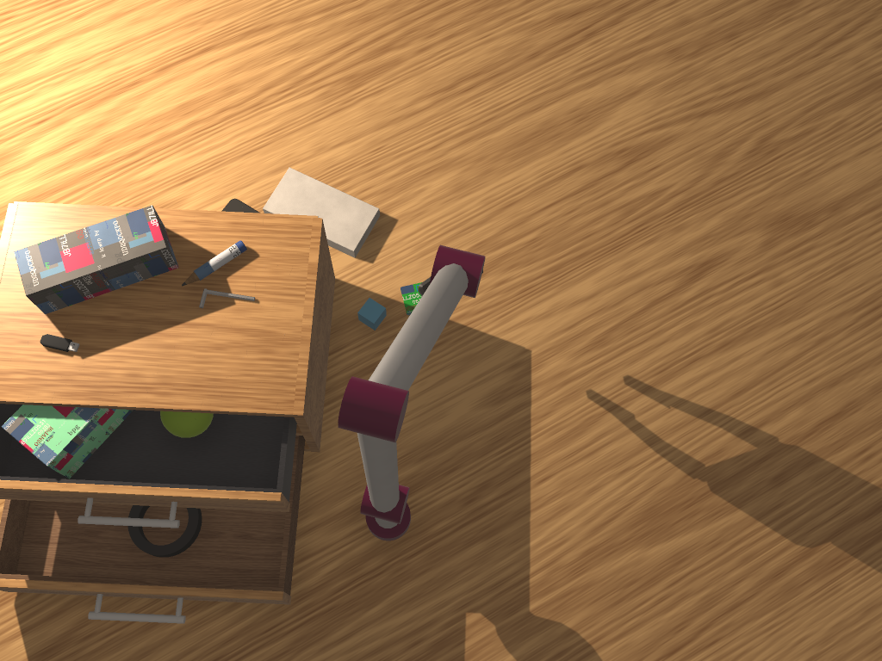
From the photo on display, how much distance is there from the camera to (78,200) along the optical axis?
1627 millimetres

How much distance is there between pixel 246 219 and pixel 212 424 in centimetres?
30.9

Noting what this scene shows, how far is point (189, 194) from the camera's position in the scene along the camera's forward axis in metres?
1.635

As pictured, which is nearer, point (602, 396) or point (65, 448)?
point (65, 448)

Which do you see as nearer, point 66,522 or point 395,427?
point 395,427

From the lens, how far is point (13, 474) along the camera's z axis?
133.3 cm

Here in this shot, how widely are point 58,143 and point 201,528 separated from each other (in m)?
0.764

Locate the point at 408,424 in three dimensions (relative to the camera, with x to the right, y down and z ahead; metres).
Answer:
(-0.053, 0.153, 1.497)

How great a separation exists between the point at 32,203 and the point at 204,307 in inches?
12.47

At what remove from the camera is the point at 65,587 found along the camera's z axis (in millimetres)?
1298

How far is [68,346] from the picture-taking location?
1.288 meters

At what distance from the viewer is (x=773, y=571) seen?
56.21 inches

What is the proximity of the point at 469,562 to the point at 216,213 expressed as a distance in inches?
25.86

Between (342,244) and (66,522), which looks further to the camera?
(342,244)

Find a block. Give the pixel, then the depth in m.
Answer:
[372, 313], 1.528 m

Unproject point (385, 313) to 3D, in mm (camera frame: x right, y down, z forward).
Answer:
(-94, -28, 1550)

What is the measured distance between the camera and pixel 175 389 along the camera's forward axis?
1.277m

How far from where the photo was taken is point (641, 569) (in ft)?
4.675
